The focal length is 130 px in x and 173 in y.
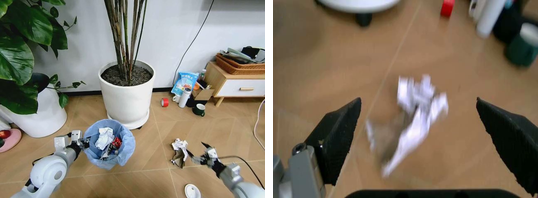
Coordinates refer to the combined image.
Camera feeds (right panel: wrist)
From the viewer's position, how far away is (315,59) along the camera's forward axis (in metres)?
0.43

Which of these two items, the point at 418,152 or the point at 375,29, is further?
the point at 375,29

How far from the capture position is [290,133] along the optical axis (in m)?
0.31

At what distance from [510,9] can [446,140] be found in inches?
20.75

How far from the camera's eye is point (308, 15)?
1.783 ft

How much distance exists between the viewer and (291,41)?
45.8cm

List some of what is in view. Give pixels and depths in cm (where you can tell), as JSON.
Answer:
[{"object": "crumpled white paper wad", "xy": [413, 115]}, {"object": "wooden floor", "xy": [334, 62], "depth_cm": 43.5}, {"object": "dark green mug", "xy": [524, 45], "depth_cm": 47.7}, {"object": "red tape roll", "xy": [447, 7]}]

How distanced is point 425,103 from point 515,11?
1.652ft

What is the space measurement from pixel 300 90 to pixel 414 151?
1.116 ft

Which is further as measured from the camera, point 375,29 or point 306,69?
point 375,29

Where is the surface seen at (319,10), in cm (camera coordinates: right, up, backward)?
(-36.5, 29.2, -56.7)

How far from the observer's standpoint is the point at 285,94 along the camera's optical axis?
0.36 meters

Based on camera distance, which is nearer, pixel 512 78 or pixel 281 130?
pixel 281 130

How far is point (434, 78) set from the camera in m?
0.45

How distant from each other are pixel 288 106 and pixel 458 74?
51.7 centimetres

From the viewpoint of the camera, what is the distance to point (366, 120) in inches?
13.81

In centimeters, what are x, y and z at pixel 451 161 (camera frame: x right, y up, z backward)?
(11.4, -11.3, -32.6)

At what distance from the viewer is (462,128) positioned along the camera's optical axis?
0.37 m
